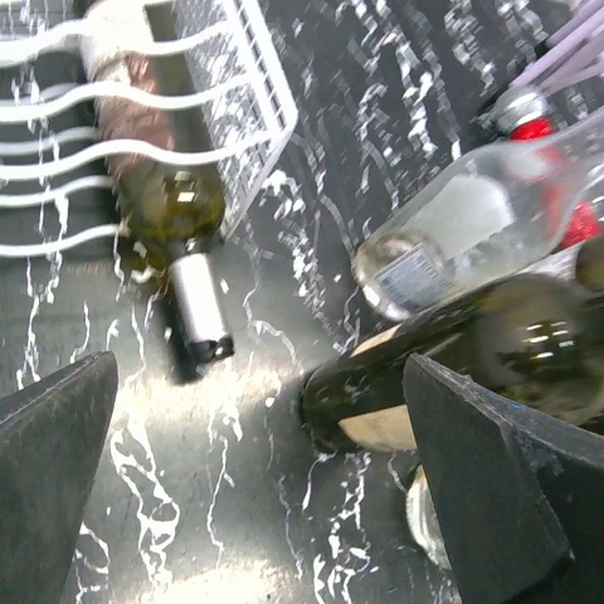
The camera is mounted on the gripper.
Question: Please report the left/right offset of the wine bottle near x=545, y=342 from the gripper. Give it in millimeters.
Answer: Approximately 114 mm right.

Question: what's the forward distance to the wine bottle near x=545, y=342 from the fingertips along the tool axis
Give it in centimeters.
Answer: 3.4 cm forward.

